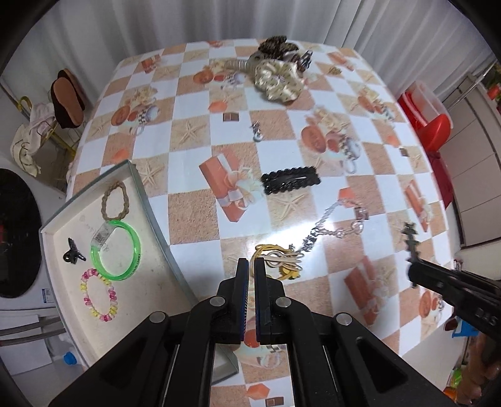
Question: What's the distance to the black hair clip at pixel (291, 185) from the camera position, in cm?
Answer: Depth: 25.0 cm.

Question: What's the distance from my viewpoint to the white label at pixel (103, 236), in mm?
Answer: Its depth is about 198 mm.

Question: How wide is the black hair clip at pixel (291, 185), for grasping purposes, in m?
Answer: Around 0.031 m across.

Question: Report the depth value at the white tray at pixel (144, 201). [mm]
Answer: I'd say 219 mm.

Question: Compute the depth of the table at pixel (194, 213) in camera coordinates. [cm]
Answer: Around 23.6 cm.

